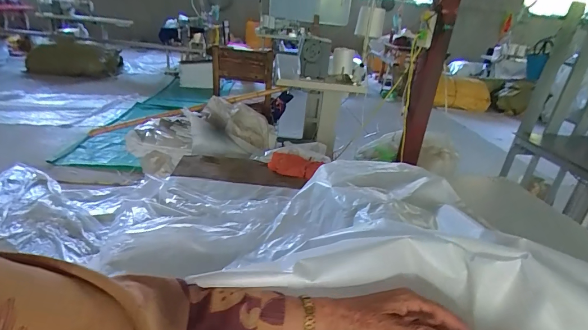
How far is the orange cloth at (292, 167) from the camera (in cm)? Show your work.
Edges: (268, 161), (316, 170)
Actual size ≈ 21.1 cm
Size in pixels = √((316 − 268)² + (170 − 161)²) = 49 px
Focal length ≈ 330 px
Distance from the camera = focal length × actual size ÷ size in pixels = 330 × 21.1 ÷ 49 = 142.1 cm
